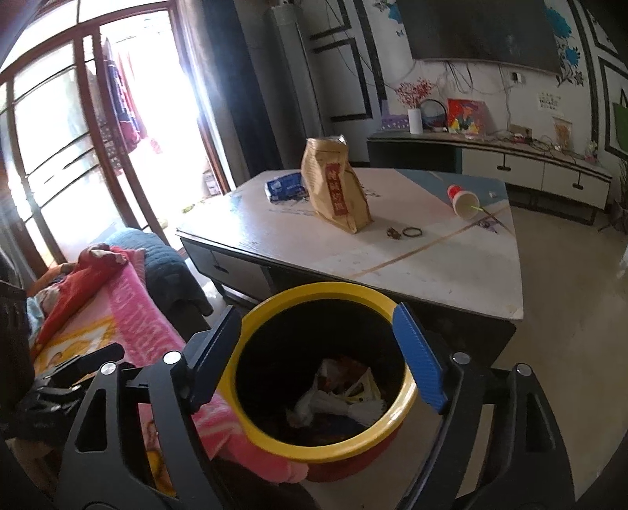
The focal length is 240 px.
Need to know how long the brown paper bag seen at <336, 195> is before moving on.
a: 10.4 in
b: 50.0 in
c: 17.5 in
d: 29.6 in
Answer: a
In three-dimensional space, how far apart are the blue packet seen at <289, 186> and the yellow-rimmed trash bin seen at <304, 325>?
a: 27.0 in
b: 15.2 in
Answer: a
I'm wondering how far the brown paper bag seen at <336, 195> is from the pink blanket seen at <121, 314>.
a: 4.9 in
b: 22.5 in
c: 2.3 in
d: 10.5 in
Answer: b
